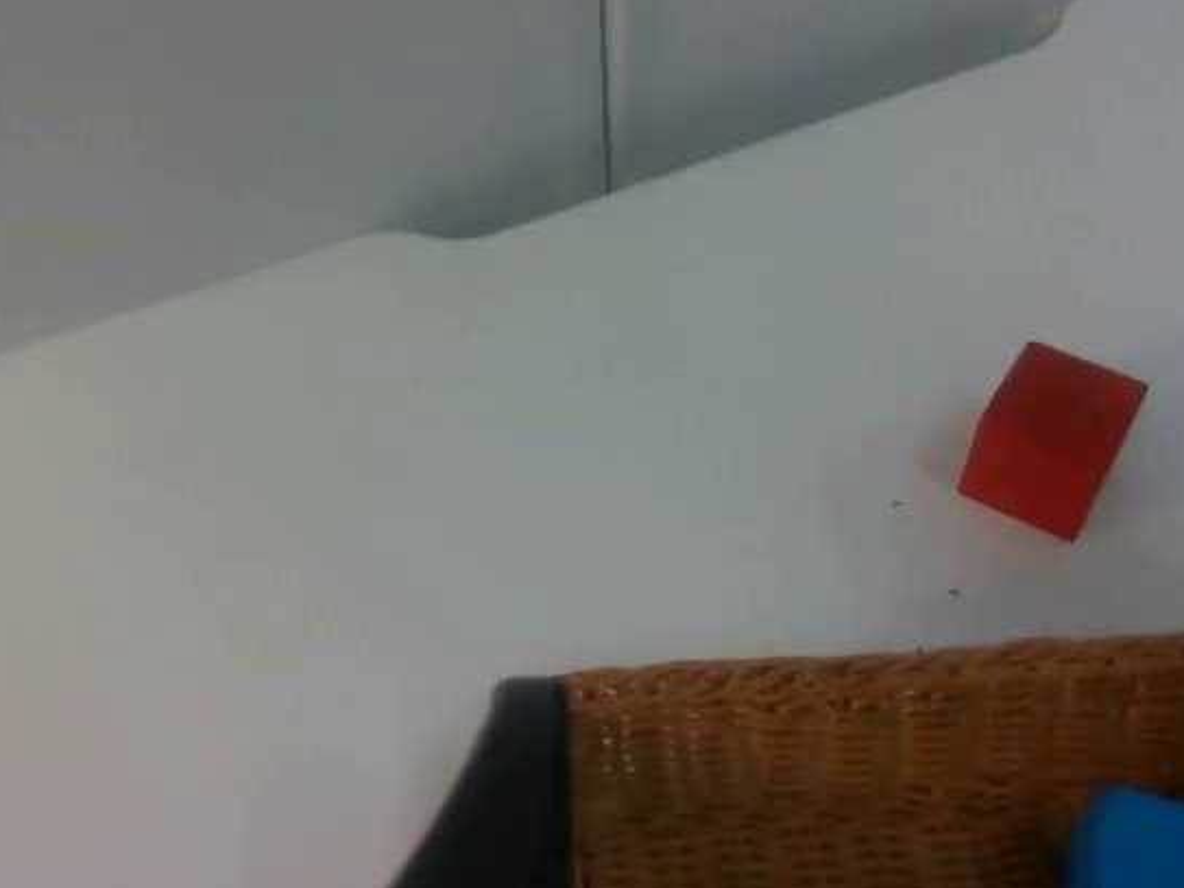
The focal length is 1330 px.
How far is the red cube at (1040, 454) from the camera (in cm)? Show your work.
Actual size ≈ 6.8 cm
Edges: (1012, 517), (1084, 360)
Size in pixels = √((1084 − 1012)² + (517 − 360)²) = 173 px
Distance = focal length × actual size ÷ size in pixels = 1330 × 6.8 ÷ 173 = 52.3 cm
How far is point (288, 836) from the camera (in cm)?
48.4
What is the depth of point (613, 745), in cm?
45.0
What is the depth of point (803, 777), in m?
0.455
